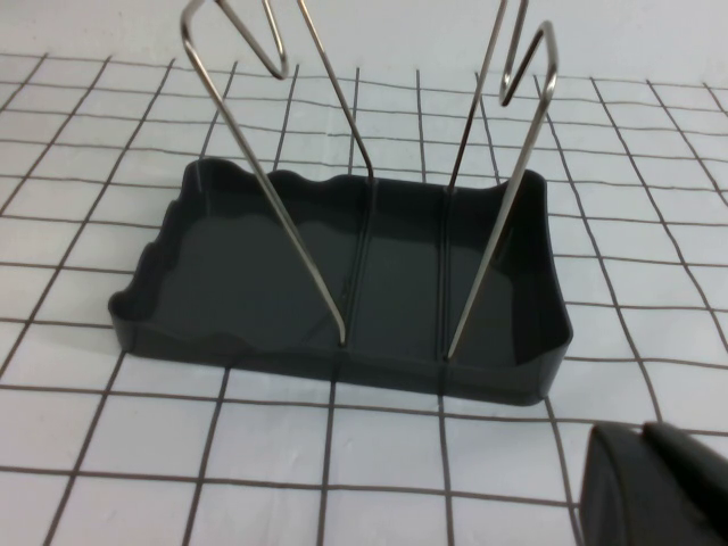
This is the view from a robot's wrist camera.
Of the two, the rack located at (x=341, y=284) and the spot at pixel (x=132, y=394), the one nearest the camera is the spot at pixel (x=132, y=394).
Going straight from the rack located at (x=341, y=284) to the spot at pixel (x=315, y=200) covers 69 millimetres.
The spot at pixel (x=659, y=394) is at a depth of 326 millimetres.
